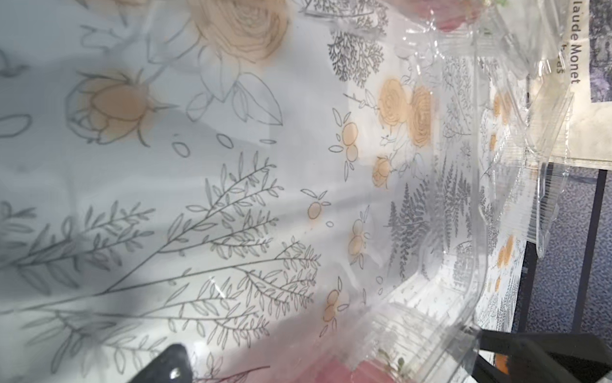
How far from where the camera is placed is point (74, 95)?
0.091 metres

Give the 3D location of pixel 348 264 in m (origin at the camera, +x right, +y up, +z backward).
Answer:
(0.025, -0.038, -0.188)

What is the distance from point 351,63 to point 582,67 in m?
0.382

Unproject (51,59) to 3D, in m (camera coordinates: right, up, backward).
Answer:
(-0.062, 0.031, -0.087)

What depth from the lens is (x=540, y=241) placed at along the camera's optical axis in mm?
586

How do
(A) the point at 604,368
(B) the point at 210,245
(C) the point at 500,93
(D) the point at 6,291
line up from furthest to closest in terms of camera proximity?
1. (C) the point at 500,93
2. (A) the point at 604,368
3. (B) the point at 210,245
4. (D) the point at 6,291

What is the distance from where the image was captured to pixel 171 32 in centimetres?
10.4

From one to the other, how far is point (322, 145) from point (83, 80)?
0.094 m

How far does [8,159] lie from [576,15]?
1.619 ft

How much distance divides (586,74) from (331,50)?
15.78 inches

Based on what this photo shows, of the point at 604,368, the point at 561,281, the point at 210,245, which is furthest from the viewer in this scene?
the point at 561,281

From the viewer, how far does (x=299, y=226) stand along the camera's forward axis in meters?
0.156

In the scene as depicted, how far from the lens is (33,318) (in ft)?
0.314

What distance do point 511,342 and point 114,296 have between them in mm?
188

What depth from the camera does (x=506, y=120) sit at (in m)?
0.362

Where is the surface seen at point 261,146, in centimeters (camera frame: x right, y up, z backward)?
(-1.7, 1.7, -13.4)

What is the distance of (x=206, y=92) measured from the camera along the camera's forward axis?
4.52 inches

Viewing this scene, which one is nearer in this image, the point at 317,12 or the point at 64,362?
the point at 64,362

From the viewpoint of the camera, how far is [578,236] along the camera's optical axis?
1.838 ft

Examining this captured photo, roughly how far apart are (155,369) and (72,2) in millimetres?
88

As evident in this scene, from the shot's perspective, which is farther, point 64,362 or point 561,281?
point 561,281

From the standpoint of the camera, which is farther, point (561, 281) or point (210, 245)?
point (561, 281)

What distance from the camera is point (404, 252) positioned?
0.234 meters
